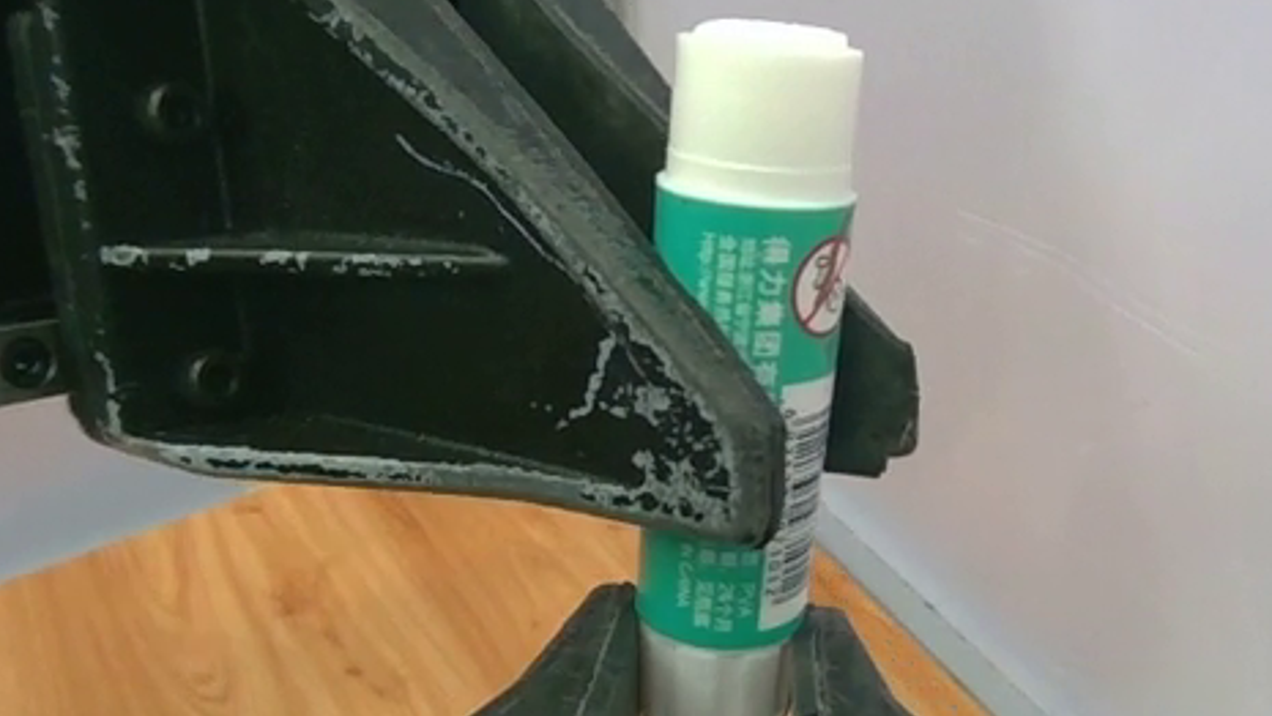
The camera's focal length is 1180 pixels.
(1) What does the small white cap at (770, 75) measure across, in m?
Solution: About 0.017 m across.
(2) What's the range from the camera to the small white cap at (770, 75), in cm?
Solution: Roughly 10.4 cm.
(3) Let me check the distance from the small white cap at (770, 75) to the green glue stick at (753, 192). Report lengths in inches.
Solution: Around 0.4 in.
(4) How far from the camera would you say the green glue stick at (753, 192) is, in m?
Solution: 0.106 m.
